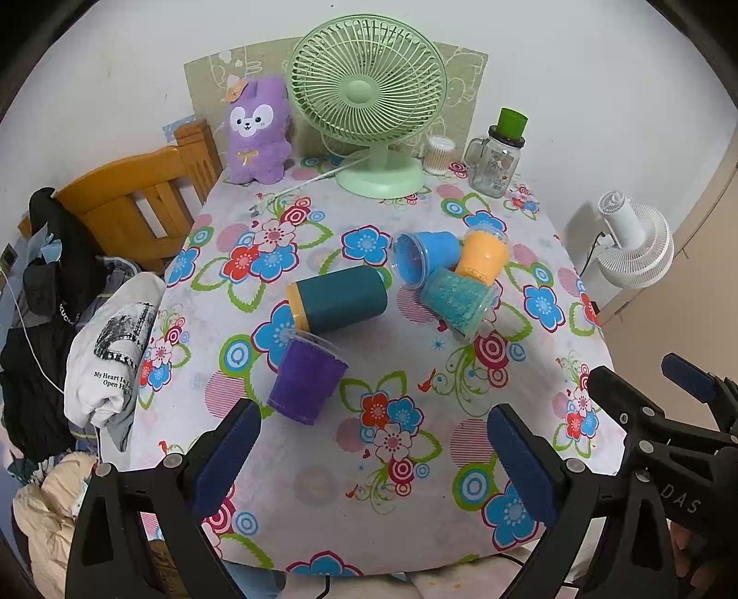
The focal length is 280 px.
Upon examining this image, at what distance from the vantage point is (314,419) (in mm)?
266

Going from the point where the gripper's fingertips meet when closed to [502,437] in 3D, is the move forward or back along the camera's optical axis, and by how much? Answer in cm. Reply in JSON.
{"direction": "back", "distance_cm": 3.4}

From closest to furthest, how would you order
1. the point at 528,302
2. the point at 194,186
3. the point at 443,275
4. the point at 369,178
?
the point at 443,275 → the point at 528,302 → the point at 369,178 → the point at 194,186

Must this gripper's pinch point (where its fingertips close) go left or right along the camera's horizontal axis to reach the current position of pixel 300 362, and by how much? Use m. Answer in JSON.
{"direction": "left", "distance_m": 0.066}

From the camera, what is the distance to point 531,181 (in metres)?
0.610

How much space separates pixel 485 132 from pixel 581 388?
55.7 centimetres

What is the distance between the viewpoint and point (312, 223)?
17.09 inches

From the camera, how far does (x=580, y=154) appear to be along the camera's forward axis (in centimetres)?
50.4

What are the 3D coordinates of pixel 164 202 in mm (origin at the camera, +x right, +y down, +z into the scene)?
(-534, -308, 539)

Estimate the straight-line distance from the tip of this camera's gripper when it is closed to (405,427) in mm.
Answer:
185

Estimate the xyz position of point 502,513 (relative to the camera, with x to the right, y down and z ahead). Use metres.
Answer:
(0.149, 0.219, 0.242)

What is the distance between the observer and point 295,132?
19.45 inches

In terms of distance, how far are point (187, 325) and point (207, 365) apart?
0.073 metres

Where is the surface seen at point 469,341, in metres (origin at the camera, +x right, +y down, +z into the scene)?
(0.125, 0.026, 0.346)

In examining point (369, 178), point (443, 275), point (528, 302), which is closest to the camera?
point (443, 275)

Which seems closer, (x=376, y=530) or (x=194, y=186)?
(x=376, y=530)

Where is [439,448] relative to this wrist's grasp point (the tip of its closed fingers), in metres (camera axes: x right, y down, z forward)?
(0.075, 0.104, 0.152)

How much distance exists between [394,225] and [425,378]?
255 mm

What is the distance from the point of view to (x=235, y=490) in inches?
9.61

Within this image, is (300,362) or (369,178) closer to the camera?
(300,362)

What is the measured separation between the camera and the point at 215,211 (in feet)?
1.480

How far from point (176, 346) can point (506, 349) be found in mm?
445

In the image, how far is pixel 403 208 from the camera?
46.5cm

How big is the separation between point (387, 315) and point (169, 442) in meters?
0.325

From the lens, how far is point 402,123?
314mm

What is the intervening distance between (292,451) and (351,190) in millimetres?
434

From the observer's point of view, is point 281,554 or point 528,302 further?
point 528,302
